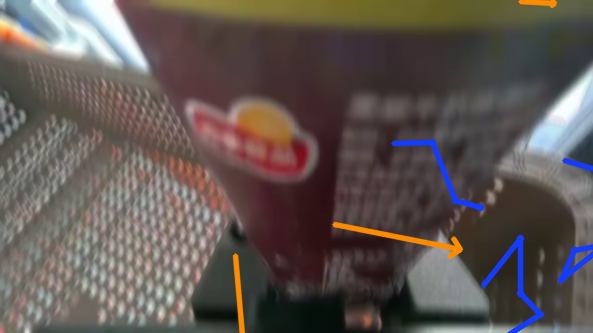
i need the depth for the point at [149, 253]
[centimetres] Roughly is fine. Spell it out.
Twenty-five centimetres.

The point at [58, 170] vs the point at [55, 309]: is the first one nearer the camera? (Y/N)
N.

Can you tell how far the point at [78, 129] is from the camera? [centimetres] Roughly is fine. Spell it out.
Thirty-five centimetres.

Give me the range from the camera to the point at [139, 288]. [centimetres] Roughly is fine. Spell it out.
Twenty-four centimetres.

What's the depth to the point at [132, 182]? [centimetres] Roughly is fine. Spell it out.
Twenty-nine centimetres.

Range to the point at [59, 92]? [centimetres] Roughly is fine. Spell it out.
Thirty-one centimetres.

